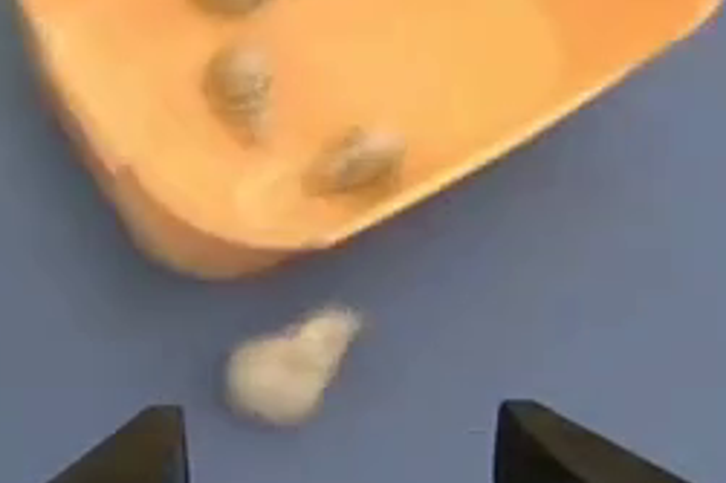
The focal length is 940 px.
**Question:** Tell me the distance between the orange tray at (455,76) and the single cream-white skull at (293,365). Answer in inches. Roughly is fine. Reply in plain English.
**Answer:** About 4 in, straight-line.

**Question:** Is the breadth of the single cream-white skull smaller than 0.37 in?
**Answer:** No.

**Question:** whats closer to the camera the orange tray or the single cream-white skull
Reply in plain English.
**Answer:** The single cream-white skull is closer to the camera.

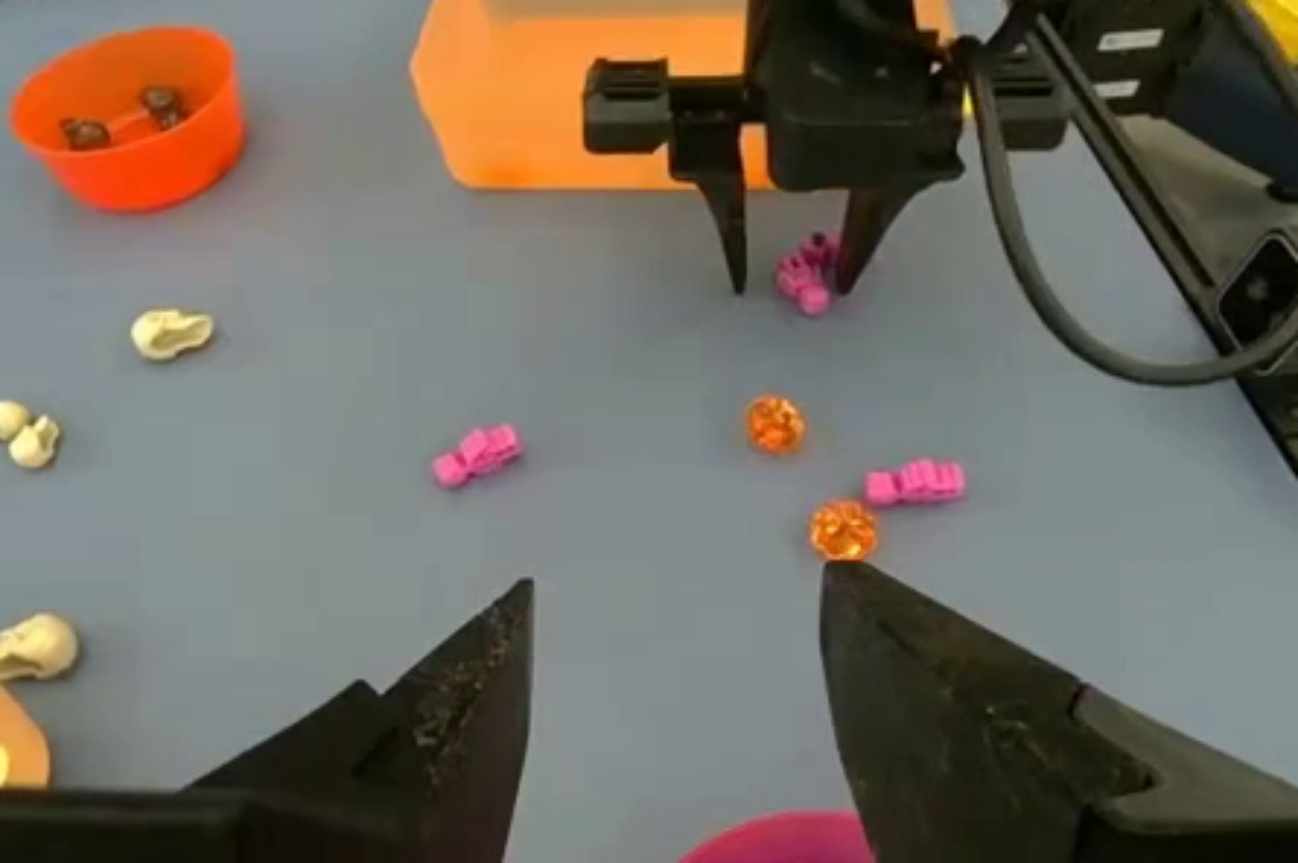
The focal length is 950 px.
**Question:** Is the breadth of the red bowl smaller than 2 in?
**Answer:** No.

